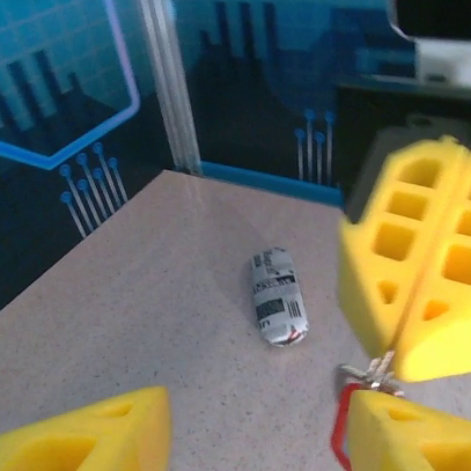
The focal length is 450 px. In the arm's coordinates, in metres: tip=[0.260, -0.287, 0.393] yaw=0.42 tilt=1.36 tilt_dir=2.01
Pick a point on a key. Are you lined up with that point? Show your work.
Key: pixel (375, 381)
Spot straight below the gripper: below the picture
Offset right in the picture ≈ 0.028 m
Offset up in the picture ≈ 0.017 m
Picture right, in the arm's axes = (cos(yaw), sin(yaw)) = (cos(0.42), sin(0.42)) = (0.913, 0.408)
Picture up, in the arm's axes = (-sin(yaw), cos(yaw)) = (-0.408, 0.913)
Move = offset right × picture right + offset up × picture up = 0.028 × (0.913, 0.408) + 0.017 × (-0.408, 0.913) = (0.019, 0.027) m
Target = tip + move = (0.260, -0.287) + (0.019, 0.027) = (0.279, -0.260) m
Distance to move = √(0.019² + 0.027²) = 0.033 m
Lined up (within 0.02 m)? 0.033 ≥ 0.02, so no
